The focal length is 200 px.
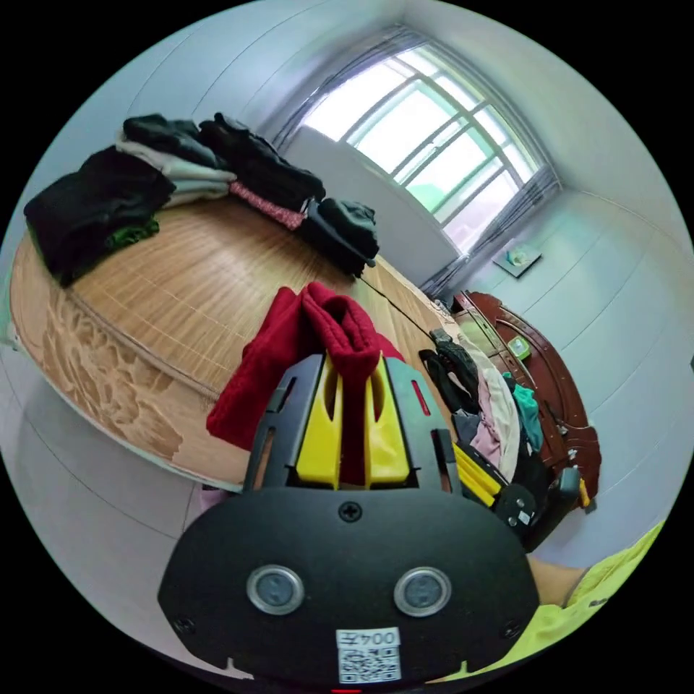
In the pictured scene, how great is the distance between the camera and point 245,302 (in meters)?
0.417

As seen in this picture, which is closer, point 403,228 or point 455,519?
point 455,519

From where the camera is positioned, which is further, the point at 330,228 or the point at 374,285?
the point at 374,285

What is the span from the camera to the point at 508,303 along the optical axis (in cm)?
216.8

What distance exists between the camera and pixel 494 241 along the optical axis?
246.5 centimetres

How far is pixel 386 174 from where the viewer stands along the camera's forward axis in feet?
6.782

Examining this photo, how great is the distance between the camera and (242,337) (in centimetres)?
35.9

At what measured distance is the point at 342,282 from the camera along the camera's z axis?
866mm

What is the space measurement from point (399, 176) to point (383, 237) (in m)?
0.943

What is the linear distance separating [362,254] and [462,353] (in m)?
0.797

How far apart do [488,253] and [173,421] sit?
3.855 metres

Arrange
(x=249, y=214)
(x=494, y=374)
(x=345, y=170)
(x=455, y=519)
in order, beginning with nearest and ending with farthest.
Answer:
(x=455, y=519) < (x=249, y=214) < (x=494, y=374) < (x=345, y=170)

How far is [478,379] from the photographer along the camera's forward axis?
3.407ft

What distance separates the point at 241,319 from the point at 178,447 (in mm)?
268

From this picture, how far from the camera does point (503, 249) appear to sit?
2.442 m

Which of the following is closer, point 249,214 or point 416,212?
point 249,214

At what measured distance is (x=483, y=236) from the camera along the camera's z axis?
2485 mm

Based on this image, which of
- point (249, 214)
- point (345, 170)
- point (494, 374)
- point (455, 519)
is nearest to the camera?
point (455, 519)

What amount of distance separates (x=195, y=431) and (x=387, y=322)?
827 mm

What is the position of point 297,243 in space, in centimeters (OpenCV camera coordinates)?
(-23.4, -48.6, 81.6)

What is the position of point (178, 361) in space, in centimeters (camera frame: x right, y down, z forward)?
(-26.2, 1.2, 24.5)

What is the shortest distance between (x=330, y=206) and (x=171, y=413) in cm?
94.4

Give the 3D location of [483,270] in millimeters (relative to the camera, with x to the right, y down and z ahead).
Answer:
(2167, -1338, 2730)
